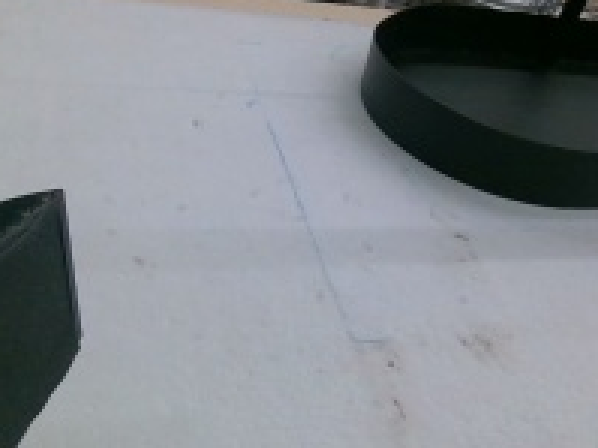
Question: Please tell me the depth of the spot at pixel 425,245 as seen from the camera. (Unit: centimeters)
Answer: ~24.5 cm.

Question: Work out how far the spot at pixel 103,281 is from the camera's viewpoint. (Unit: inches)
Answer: ~7.8 in.

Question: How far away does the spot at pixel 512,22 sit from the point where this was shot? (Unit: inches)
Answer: ~15.2 in.

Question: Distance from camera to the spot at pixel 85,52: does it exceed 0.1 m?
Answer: Yes.

